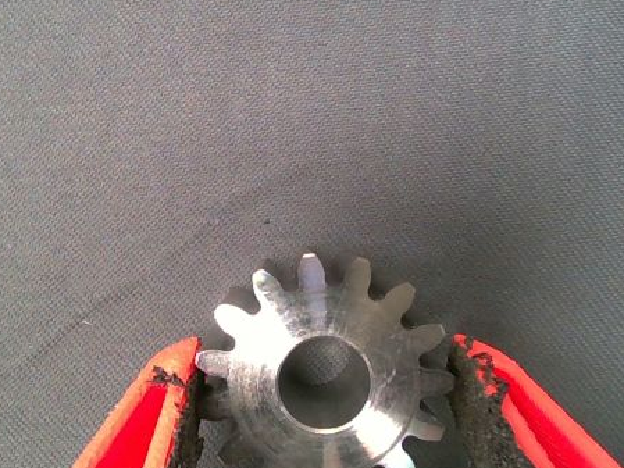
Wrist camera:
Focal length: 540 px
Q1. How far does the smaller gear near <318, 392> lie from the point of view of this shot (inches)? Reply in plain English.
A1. The smaller gear near <318, 392> lies at roughly 3.6 inches from the camera.

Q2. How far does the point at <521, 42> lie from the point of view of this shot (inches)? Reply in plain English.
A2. The point at <521, 42> lies at roughly 4.2 inches from the camera.

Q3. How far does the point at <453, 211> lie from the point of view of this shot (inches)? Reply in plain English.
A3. The point at <453, 211> lies at roughly 4.2 inches from the camera.

